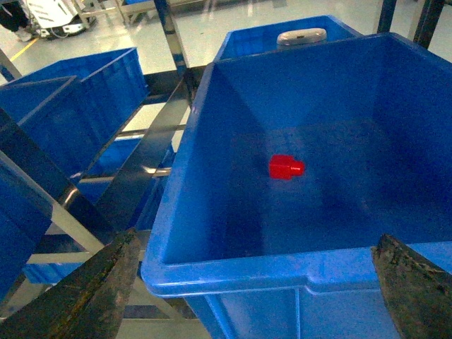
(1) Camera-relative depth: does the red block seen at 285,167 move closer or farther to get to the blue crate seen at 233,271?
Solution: closer
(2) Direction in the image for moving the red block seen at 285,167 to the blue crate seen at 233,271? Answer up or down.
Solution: down
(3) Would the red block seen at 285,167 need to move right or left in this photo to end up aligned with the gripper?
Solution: left
